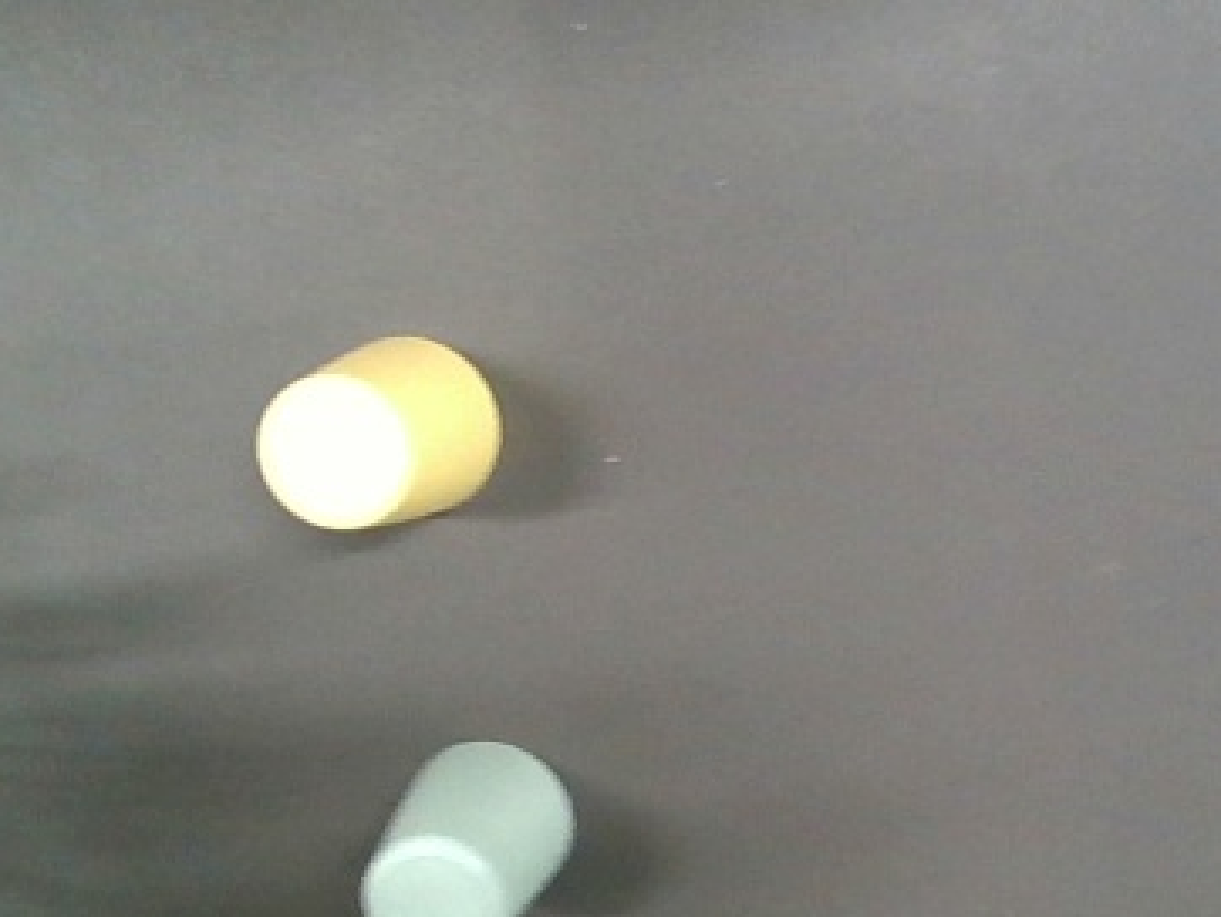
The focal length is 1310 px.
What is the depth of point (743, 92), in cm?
51.5
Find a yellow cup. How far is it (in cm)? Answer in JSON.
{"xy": [382, 439], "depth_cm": 47.0}
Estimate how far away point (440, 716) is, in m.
0.585
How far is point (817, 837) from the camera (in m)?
0.594
